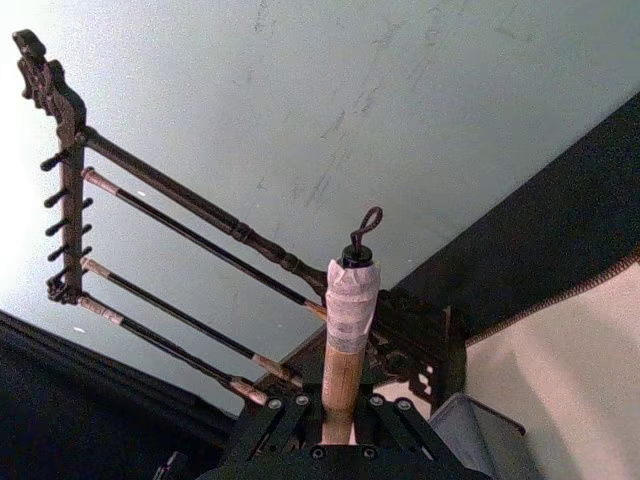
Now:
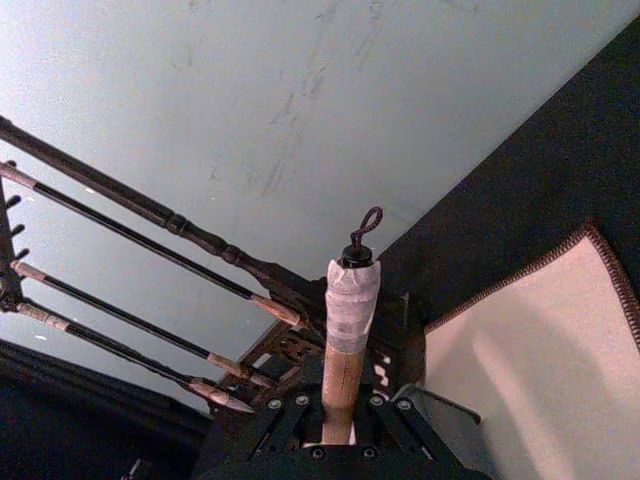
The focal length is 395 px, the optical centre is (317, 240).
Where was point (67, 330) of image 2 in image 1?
[122, 324]
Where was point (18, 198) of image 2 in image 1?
[91, 200]
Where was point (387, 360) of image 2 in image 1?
[430, 370]
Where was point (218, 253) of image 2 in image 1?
[277, 260]
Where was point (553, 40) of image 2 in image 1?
[605, 68]
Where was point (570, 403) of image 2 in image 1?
[621, 420]
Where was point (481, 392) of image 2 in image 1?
[526, 405]
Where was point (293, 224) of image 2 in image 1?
[333, 234]
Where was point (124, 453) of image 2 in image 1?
[151, 447]
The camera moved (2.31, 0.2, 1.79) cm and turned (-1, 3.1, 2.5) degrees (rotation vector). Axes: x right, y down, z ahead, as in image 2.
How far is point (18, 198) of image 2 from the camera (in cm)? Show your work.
Same point in image 1: (91, 200)
Lens distortion: small
With the camera's turn undone = (91, 200) rotated by (1, -3.1, -2.5) degrees = (60, 202)
Disparity in x = 60 − 18 = 42 px
Pixels from centre = 60 − 317 = -257 px
Depth = (focal length × move right − pixels from centre × move ahead) / disparity = (395 × 2.31 − (-257) × 1.79) / 42 = (912.45 − (-460.03)) / 42 = 1372.48 / 42 = 32.7 cm
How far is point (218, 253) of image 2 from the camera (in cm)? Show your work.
Same point in image 1: (277, 260)
Lens distortion: small
With the camera's turn undone = (277, 260) rotated by (1, -3.1, -2.5) degrees = (256, 255)
Disparity in x = 256 − 218 = 38 px
Pixels from centre = 256 − 317 = -61 px
Depth = (focal length × move right − pixels from centre × move ahead) / disparity = (395 × 2.31 − (-61) × 1.79) / 38 = (912.45 − (-109.19)) / 38 = 1021.64 / 38 = 26.9 cm
